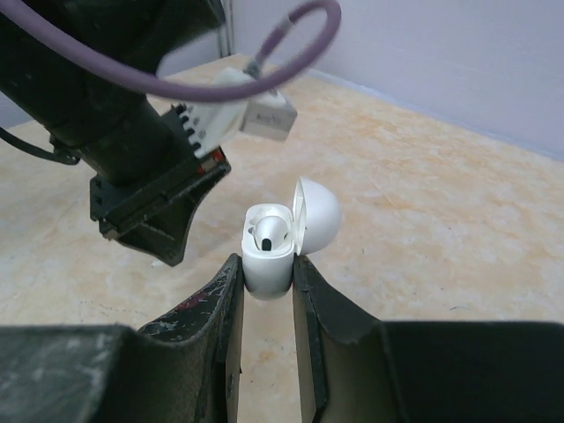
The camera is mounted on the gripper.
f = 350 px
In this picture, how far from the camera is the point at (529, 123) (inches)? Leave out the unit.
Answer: 20.0
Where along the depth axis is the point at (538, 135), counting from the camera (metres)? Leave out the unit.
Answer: 0.507
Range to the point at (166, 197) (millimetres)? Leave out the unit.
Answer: 235
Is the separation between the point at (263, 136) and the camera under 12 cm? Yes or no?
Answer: No.
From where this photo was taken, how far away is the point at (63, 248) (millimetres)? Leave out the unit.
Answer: 369
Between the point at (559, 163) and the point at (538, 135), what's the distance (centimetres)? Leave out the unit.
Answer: 5.1
